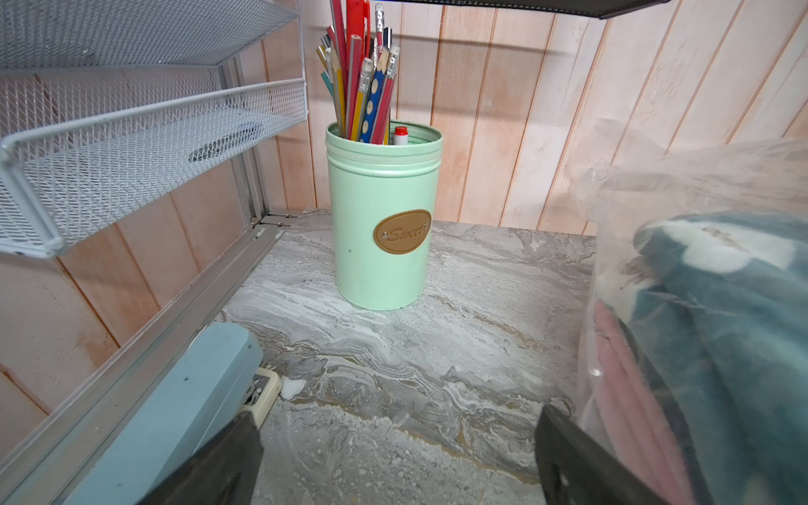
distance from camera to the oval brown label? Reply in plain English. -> Around 0.253 metres.
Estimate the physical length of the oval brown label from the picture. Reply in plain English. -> About 0.056 metres, I think.
